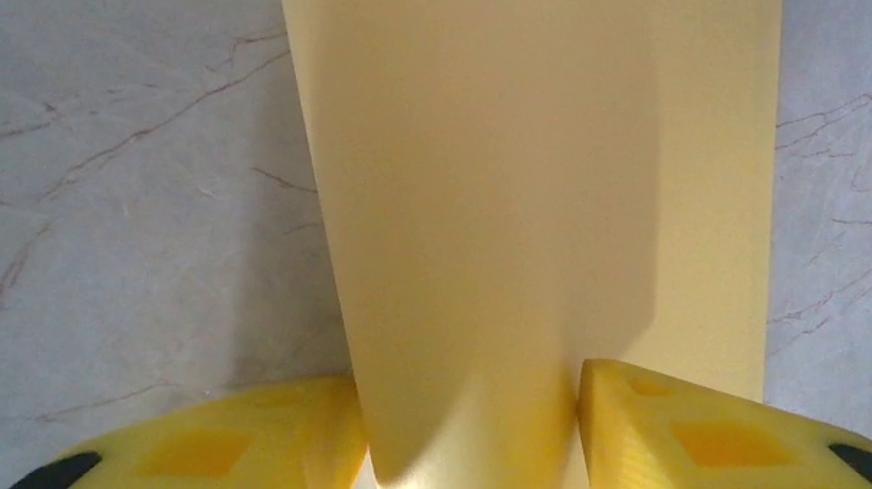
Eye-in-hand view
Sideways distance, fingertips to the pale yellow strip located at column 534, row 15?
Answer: Right by 0.011m
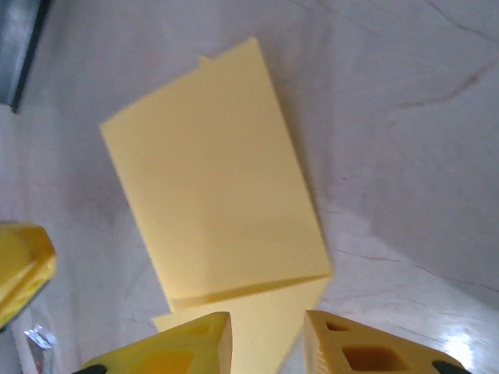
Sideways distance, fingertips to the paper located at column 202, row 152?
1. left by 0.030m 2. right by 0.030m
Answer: 1.
